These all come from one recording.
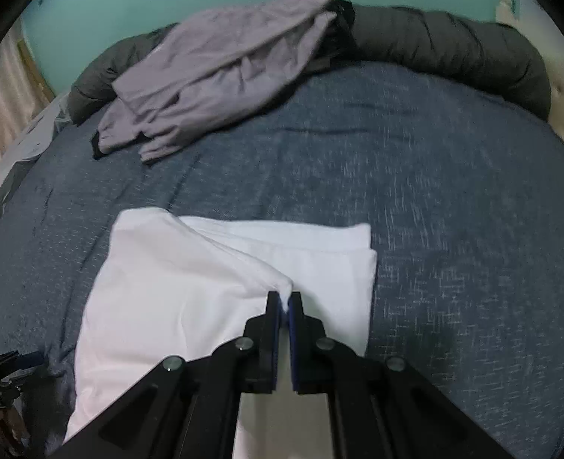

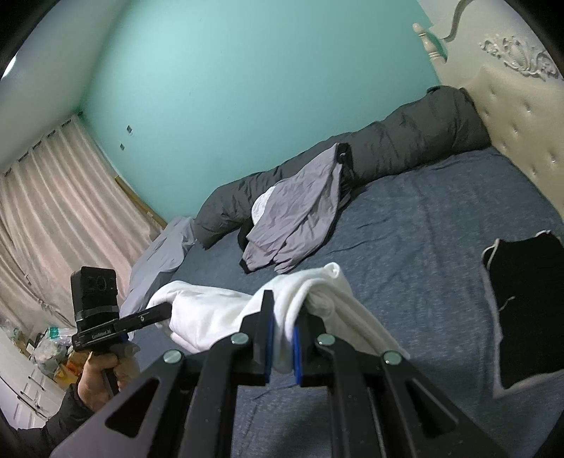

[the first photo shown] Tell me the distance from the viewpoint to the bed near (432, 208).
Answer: around 19.5 centimetres
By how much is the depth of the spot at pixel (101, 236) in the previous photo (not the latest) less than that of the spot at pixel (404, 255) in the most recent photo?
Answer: 33.0 centimetres
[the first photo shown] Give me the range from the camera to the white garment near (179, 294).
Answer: around 15.2 centimetres
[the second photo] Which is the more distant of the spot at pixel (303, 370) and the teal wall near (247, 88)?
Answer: the teal wall near (247, 88)
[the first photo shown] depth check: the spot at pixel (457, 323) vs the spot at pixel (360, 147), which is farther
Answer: the spot at pixel (360, 147)
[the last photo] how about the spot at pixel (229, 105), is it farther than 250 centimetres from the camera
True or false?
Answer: false
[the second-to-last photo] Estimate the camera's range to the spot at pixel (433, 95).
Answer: around 34.6 centimetres
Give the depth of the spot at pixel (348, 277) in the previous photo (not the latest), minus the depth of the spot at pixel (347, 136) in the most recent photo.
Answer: -79.2 centimetres
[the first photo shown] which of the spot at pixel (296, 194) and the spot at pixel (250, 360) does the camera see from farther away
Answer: the spot at pixel (296, 194)
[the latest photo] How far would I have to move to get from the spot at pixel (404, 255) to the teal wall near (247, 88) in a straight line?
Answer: around 117.1 centimetres
